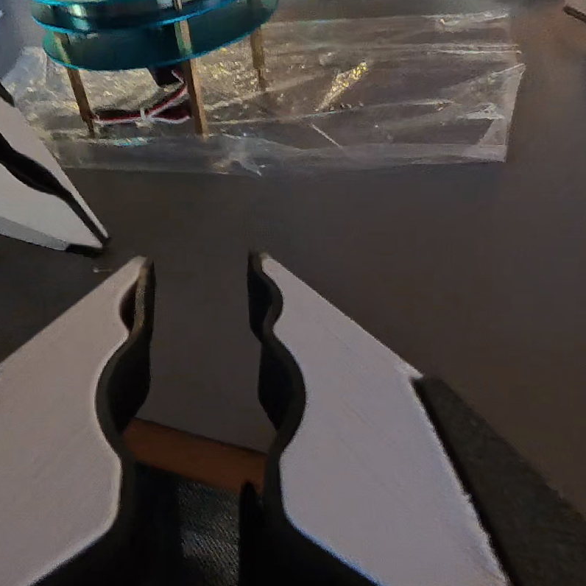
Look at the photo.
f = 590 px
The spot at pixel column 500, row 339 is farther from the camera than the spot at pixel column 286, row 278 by 75 mm.
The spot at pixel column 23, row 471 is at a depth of 72 mm.
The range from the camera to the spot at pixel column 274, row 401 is 108 mm.
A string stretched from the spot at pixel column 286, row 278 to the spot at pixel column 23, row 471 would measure 66 mm.
